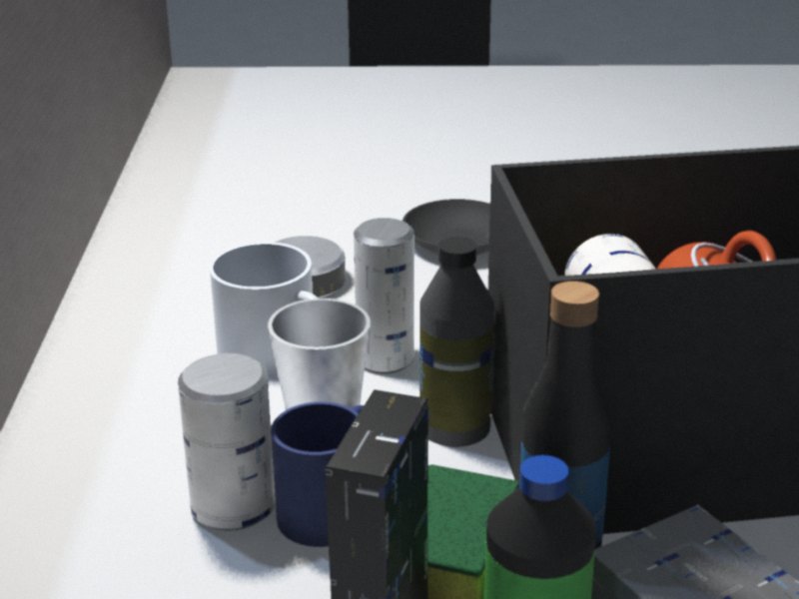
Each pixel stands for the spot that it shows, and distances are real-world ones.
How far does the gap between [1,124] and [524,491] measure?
0.58 metres

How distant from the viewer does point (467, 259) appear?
1.06 meters

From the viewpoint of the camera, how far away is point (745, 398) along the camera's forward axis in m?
0.98

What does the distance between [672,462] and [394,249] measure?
0.31 m

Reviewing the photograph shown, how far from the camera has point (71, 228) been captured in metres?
1.38

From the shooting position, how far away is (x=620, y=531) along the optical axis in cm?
102.2

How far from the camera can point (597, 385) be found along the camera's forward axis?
89.5cm

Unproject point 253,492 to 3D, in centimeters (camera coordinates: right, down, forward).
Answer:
(-10.9, 14.4, 101.4)

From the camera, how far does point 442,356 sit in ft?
3.55

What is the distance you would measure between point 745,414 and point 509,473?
20.1 cm

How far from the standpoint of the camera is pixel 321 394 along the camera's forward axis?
3.580 ft

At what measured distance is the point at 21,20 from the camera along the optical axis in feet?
3.97

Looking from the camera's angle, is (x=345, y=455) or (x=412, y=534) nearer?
(x=345, y=455)

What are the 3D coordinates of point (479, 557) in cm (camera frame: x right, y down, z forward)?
(5.6, 17.9, 94.4)

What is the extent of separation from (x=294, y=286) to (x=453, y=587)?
13.83 inches

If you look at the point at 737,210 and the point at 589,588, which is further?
the point at 737,210

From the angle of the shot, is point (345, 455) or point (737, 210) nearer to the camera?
point (345, 455)
